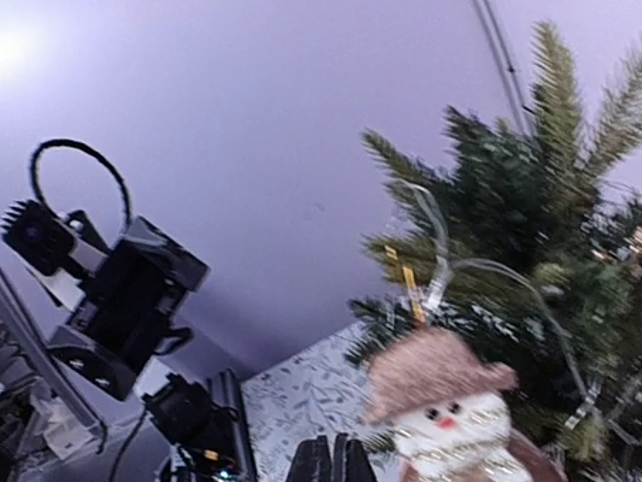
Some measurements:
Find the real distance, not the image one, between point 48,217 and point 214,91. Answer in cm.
Looks like 49.7cm.

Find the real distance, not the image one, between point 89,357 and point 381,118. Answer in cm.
Looks like 67.0cm.

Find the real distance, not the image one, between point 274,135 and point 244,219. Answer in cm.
Looks like 15.1cm.

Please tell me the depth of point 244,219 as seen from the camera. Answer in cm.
Depth: 82.1cm.

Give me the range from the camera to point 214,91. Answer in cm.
74.7cm.

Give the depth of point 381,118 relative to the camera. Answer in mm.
828mm, roughly.

